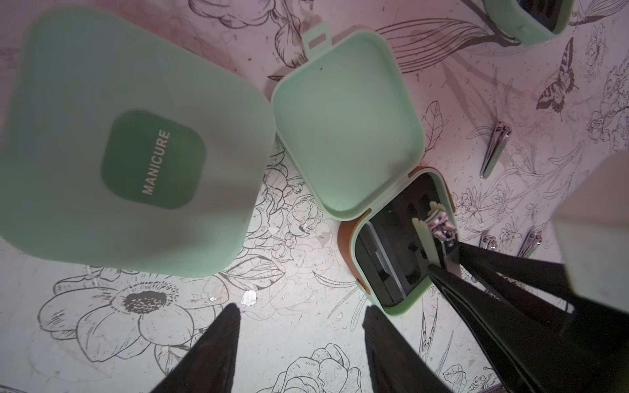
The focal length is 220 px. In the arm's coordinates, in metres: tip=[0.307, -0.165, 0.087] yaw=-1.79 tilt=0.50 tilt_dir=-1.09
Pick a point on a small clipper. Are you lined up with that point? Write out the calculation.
Small clipper: pixel (501, 133)
Spot straight below the gripper: (264, 250)
Gap right in the image ~ 0.260 m
Gap up in the image ~ 0.087 m
Image right, in the arm's axes = (cos(yaw), sin(yaw)) = (cos(-1.79), sin(-1.79)) = (-0.217, -0.976)
Image up, in the arm's axes = (-sin(yaw), cos(yaw)) = (0.976, -0.217)
Move = gap right * image right + gap up * image up = 0.260 * (-0.217, -0.976) + 0.087 * (0.976, -0.217) = (0.028, -0.273) m
Target = tip + move = (0.307, -0.165) + (0.028, -0.273) = (0.335, -0.438) m
Length of the move = sqrt(0.028**2 + (-0.273)**2) = 0.274 m
Lined up (within 0.02 m)? 0.274 >= 0.02, so no
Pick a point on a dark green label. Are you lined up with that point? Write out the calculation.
Dark green label: pixel (154, 159)
Spot straight below the gripper: (264, 250)
Gap right in the image ~ -0.057 m
Gap up in the image ~ 0.064 m
Image right, in the arm's axes = (cos(yaw), sin(yaw)) = (cos(-1.79), sin(-1.79)) = (-0.217, -0.976)
Image up, in the arm's axes = (-sin(yaw), cos(yaw)) = (0.976, -0.217)
Move = gap right * image right + gap up * image up = -0.057 * (-0.217, -0.976) + 0.064 * (0.976, -0.217) = (0.075, 0.042) m
Target = tip + move = (0.307, -0.165) + (0.075, 0.042) = (0.382, -0.123) m
Length of the move = sqrt(0.075**2 + 0.042**2) = 0.086 m
Lined up (within 0.02 m)? 0.086 >= 0.02, so no
